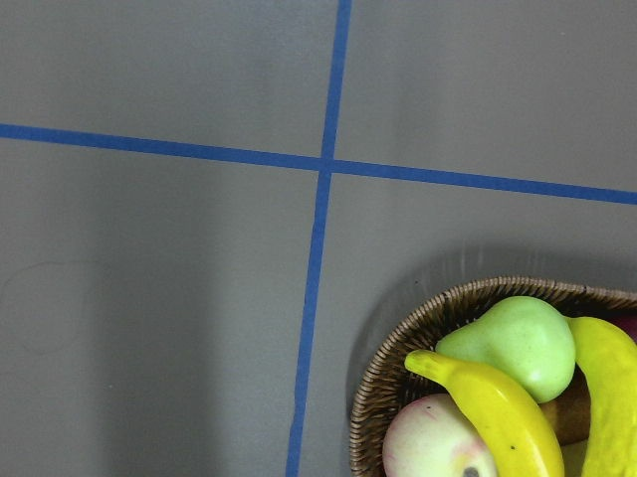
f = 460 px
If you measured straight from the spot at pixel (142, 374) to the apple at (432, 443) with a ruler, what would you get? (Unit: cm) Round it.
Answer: Close to 21cm.
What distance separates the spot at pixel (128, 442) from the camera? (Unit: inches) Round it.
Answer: That's 14in.
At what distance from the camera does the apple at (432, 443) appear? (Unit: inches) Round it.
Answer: Close to 12in.
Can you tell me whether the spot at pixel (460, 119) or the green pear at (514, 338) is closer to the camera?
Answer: It looks like the green pear at (514, 338) is nearer.
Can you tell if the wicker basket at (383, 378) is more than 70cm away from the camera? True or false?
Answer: false
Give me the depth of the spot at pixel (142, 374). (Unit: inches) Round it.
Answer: It's roughly 14in from the lens.
